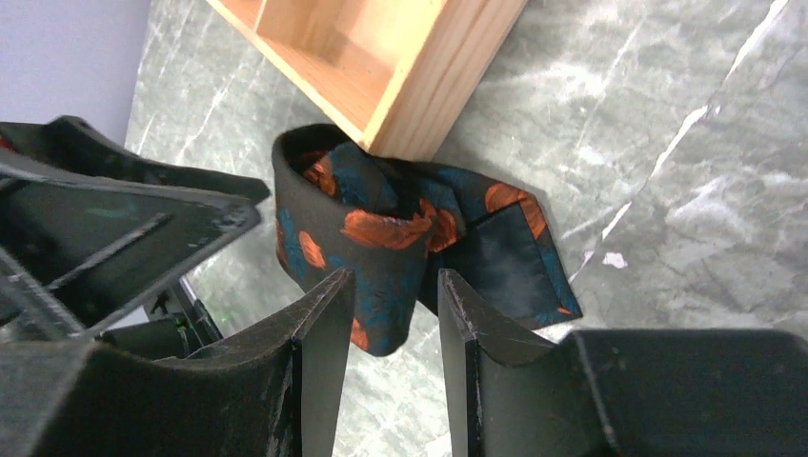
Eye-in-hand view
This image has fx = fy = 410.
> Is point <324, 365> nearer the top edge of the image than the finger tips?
No.
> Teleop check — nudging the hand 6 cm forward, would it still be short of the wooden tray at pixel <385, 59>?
Yes.
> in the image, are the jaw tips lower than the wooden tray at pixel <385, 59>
Yes.
